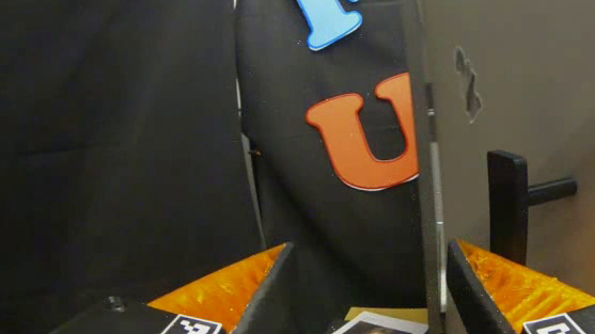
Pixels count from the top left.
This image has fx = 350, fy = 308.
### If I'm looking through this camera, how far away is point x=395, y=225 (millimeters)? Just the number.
957

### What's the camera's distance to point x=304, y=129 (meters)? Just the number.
0.976

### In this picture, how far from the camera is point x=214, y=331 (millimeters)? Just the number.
87

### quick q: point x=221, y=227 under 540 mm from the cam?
No

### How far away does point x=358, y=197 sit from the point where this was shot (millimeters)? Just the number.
974

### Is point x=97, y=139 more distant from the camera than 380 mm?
Yes

